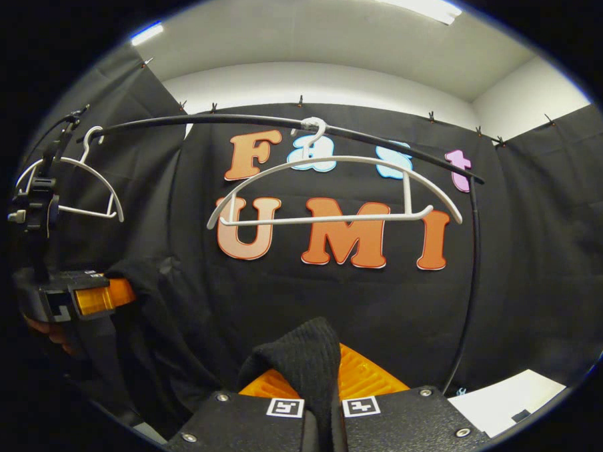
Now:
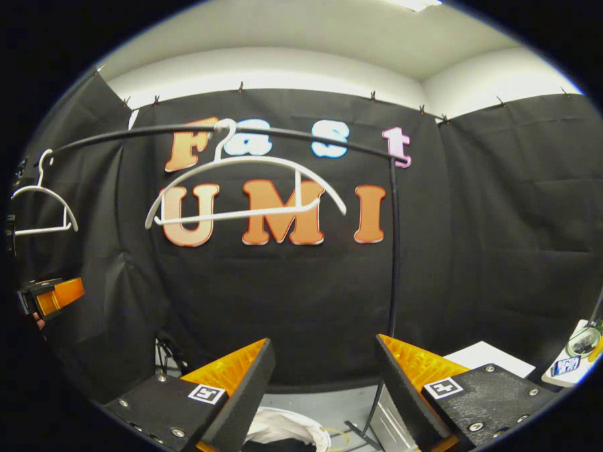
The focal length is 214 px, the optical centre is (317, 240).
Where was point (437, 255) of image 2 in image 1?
[494, 285]
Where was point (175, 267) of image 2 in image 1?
[224, 280]
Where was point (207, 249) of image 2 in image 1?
[262, 264]
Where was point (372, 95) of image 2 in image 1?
[430, 115]
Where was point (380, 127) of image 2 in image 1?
[442, 148]
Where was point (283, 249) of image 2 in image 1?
[343, 271]
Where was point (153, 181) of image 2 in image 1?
[210, 189]
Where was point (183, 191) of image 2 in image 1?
[242, 202]
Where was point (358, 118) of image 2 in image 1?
[420, 139]
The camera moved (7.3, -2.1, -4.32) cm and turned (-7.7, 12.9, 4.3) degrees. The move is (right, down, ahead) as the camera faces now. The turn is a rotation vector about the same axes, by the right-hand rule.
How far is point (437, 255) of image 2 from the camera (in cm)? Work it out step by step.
Match in image 1: (494, 285)
Lens distortion: too large to triangulate
Depth by eye ≈ 118.9 cm
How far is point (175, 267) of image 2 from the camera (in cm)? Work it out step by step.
Match in image 1: (224, 280)
Lens distortion: too large to triangulate
Depth by eye ≈ 90.1 cm
